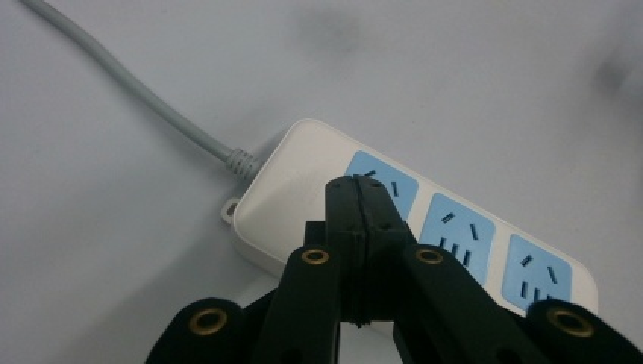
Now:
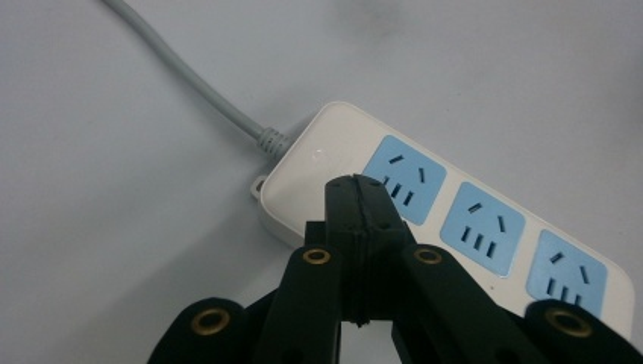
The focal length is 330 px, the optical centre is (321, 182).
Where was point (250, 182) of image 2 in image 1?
[221, 206]
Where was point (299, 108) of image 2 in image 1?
[267, 127]
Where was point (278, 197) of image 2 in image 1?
[251, 220]
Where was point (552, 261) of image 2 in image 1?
[523, 264]
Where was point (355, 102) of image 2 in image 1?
[323, 118]
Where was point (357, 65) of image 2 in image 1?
[322, 82]
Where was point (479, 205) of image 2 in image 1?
[452, 215]
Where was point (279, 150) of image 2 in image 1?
[250, 172]
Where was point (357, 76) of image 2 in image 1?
[323, 92]
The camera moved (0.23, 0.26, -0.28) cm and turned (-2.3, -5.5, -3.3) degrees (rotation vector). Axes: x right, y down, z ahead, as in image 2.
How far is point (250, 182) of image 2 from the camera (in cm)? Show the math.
Match in image 1: (221, 206)
Lens distortion: small
Corrected for the turn = (221, 206) rotated by (2.3, 5.5, 3.3) degrees = (254, 188)
Shift in y = 188 - 182 = 6 px, too small to triangulate
Depth by eye ≈ 17.0 cm
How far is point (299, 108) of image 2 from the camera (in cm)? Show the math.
Match in image 1: (267, 127)
Lens distortion: small
Corrected for the turn = (267, 127) rotated by (2.3, 5.5, 3.3) degrees = (302, 112)
Shift in y = 112 - 108 = 4 px, too small to triangulate
Depth by eye ≈ 19.3 cm
